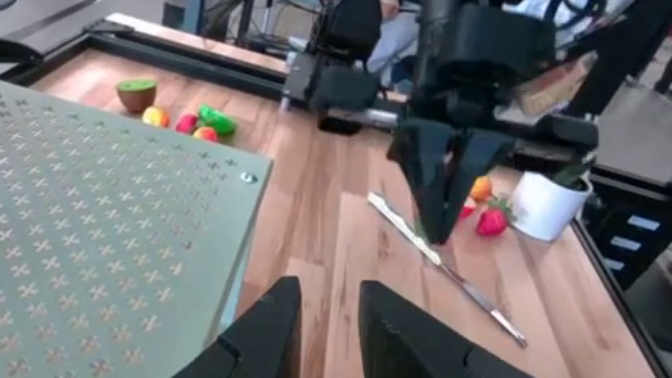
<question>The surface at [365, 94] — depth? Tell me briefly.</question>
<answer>It's 33.4cm away.</answer>
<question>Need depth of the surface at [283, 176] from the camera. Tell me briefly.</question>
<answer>Maybe 58.6cm.</answer>
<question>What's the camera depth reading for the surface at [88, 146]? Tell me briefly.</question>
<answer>25.9cm.</answer>
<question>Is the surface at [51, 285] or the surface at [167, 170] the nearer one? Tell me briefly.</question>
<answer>That would be the surface at [51, 285].</answer>
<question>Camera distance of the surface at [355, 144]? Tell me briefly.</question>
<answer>The camera is 71.1cm from the surface at [355, 144].</answer>
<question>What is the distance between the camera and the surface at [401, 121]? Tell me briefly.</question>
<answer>I'd say 33.7cm.</answer>
